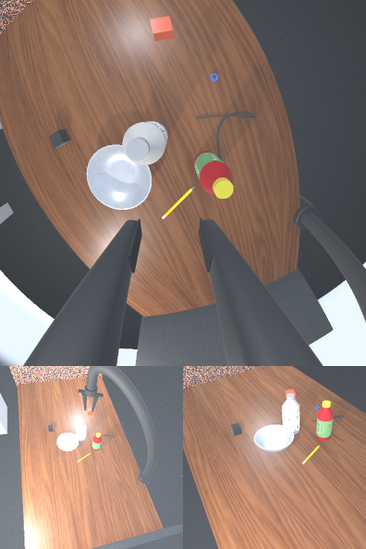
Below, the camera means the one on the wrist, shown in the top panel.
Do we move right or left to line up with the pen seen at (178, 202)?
right
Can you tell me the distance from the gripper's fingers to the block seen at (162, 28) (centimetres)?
36.7 cm
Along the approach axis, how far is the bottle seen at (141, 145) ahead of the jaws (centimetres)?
14.0 cm
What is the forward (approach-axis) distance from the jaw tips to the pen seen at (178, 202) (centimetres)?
29.3 cm
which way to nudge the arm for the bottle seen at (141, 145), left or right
left
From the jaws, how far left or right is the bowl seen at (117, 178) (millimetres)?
left: 125 mm
